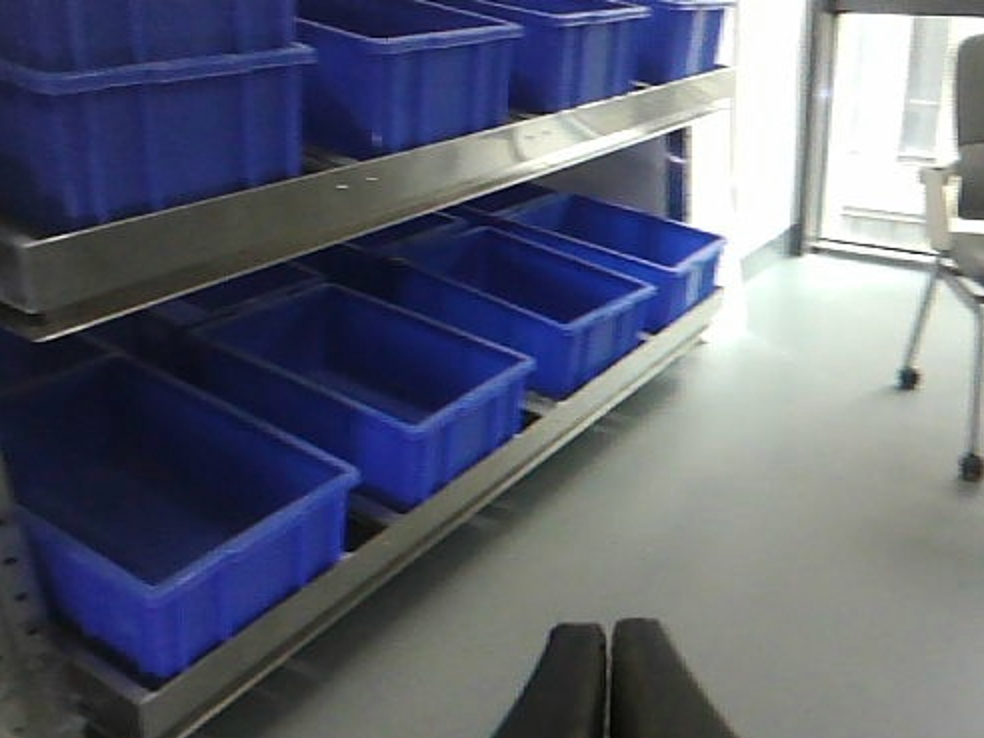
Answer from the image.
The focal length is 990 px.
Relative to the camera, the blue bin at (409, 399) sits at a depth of 1.90 meters.
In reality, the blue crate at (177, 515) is 0.35 meters wide.
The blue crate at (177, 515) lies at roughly 1.54 meters from the camera.
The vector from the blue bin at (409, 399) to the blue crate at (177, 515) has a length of 0.50 meters.
